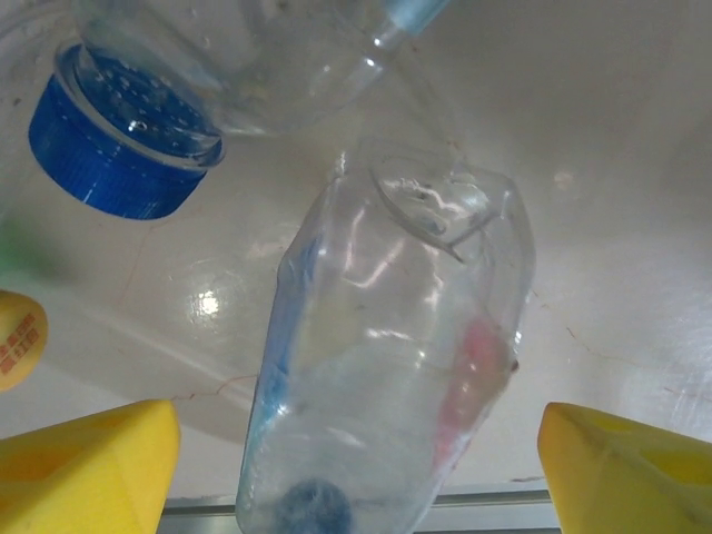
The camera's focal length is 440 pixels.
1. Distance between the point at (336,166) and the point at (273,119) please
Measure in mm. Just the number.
20
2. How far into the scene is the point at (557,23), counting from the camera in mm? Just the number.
94
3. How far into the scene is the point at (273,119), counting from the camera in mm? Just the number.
113
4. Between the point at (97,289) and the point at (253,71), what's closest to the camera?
point at (253,71)
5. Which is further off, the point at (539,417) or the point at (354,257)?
point at (539,417)
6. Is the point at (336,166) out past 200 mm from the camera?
nope
